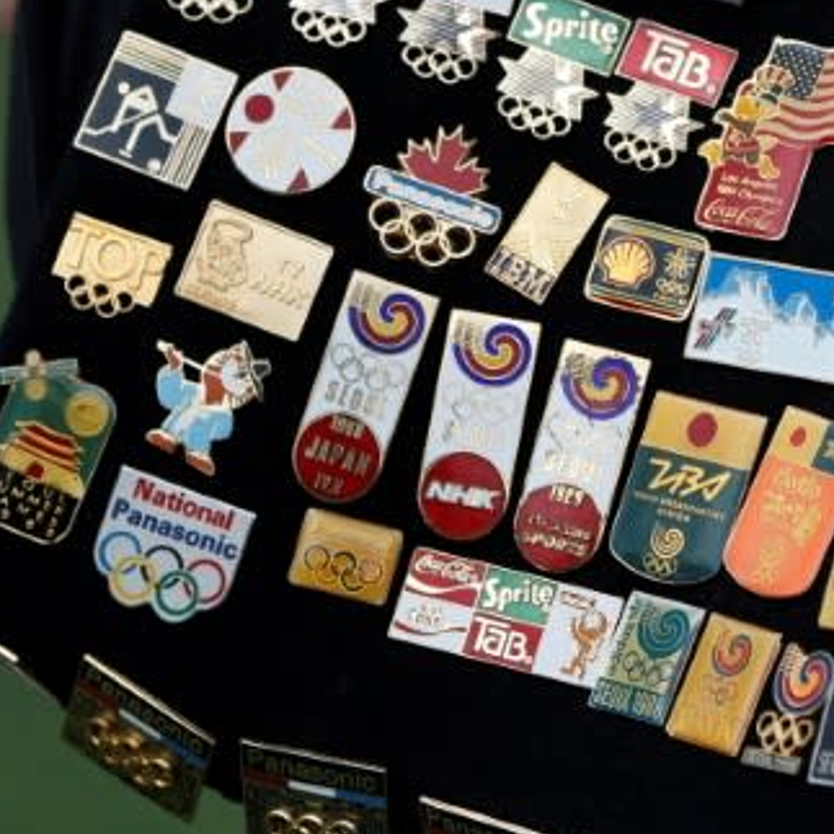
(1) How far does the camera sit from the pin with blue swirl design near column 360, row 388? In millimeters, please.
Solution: 719 millimetres.
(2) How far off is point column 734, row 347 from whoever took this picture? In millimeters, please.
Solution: 693 millimetres.
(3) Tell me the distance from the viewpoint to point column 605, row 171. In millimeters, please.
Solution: 712 millimetres.
